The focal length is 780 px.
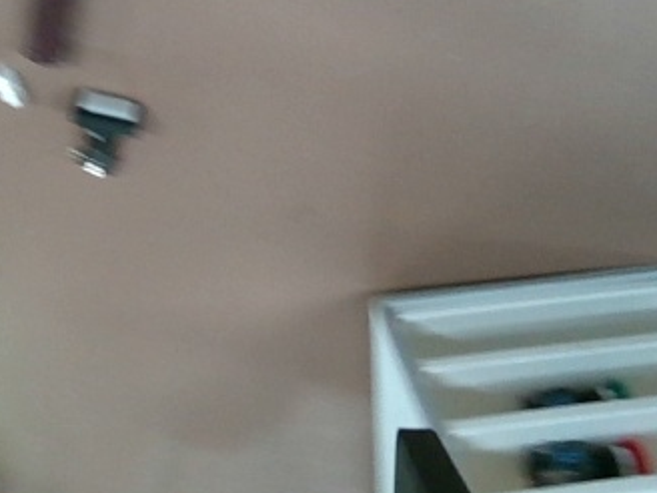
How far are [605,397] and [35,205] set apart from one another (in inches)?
19.09

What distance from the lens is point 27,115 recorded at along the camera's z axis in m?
0.570

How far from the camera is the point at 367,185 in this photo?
2.129 feet

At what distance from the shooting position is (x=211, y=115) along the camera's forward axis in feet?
1.952

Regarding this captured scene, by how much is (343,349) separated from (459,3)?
0.328 meters

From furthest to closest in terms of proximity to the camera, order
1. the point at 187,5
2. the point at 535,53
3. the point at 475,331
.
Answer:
the point at 475,331 > the point at 535,53 > the point at 187,5

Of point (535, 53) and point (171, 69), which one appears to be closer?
point (171, 69)

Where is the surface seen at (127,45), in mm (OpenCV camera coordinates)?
(-149, -150, 554)

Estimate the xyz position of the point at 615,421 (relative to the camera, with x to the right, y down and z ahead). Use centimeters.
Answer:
(20.3, 12.4, 60.2)

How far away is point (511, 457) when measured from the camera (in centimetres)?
60.6

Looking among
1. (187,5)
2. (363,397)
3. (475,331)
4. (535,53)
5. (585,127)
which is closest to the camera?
(187,5)

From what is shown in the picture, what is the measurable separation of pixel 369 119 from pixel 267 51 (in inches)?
3.92

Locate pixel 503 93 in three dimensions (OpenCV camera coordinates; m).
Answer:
(0.135, -0.121, 0.623)

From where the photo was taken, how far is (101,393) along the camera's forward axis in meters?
0.726

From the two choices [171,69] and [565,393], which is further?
[565,393]

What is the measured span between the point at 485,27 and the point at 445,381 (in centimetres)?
27.8

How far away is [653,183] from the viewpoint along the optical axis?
0.689m

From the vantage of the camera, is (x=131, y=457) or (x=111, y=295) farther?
(x=131, y=457)

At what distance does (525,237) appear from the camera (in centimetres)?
70.0

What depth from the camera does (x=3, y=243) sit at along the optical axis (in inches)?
24.65

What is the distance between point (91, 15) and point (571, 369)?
18.39 inches

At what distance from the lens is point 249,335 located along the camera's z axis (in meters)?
0.714

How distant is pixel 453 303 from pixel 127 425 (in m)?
0.331
